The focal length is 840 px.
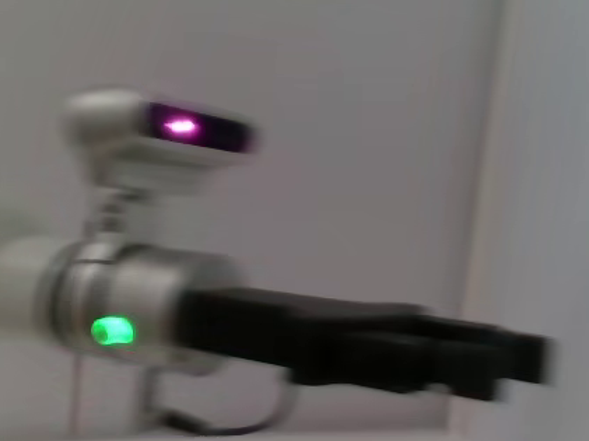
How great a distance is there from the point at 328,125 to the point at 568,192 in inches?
8.84

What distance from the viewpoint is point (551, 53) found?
709mm

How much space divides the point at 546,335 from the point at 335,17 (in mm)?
331

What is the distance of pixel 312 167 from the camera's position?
77.8 centimetres

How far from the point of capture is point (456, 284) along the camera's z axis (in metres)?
0.83

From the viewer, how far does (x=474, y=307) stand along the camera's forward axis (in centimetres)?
79.3

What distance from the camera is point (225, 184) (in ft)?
2.50

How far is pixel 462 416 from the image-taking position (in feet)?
2.62

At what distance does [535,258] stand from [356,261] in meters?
0.17

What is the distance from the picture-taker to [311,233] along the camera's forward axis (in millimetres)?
788

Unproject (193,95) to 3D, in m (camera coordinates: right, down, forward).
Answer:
(-0.087, -0.108, 0.742)

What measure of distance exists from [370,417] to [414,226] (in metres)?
0.20

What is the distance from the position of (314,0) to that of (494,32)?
0.18 metres

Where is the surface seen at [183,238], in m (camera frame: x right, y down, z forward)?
(-0.099, 0.016, 0.761)

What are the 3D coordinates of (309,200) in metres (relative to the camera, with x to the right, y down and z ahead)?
(0.014, -0.018, 0.783)

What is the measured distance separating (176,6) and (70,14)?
86 millimetres

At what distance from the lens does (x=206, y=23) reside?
734 mm

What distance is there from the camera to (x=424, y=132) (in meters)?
0.80
